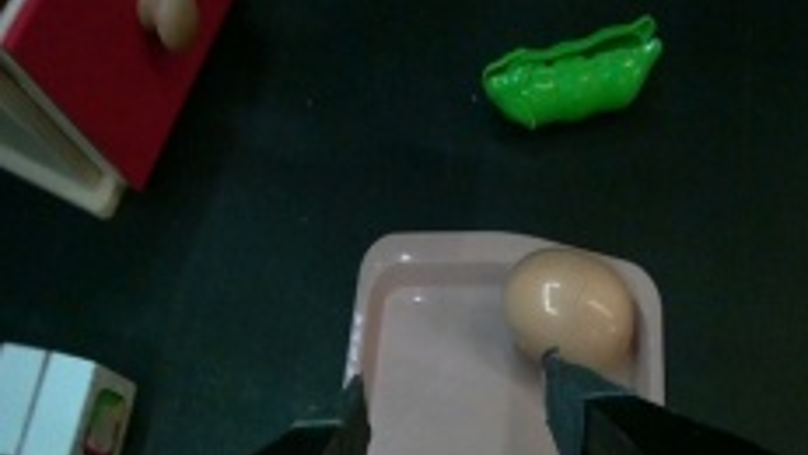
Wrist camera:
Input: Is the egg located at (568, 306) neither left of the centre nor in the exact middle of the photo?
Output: Yes
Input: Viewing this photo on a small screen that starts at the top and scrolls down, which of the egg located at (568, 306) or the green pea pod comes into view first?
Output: The green pea pod
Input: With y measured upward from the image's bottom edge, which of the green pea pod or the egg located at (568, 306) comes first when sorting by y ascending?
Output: The egg
